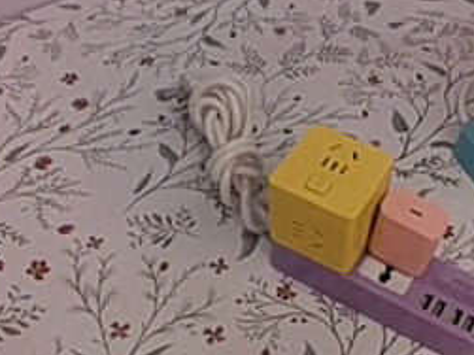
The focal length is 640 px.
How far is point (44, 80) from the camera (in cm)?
55.6
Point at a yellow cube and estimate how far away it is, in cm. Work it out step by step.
Location: (331, 182)
Endpoints: (301, 253), (348, 138)
Size in the image = sqrt((348 - 301)**2 + (253 - 138)**2) = 124 px
Physical size ~ 7.9 cm
Distance = focal length * physical size / size in the image = 640 * 7.9 / 124 = 40.8 cm
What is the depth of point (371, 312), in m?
0.425
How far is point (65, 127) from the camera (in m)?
0.519
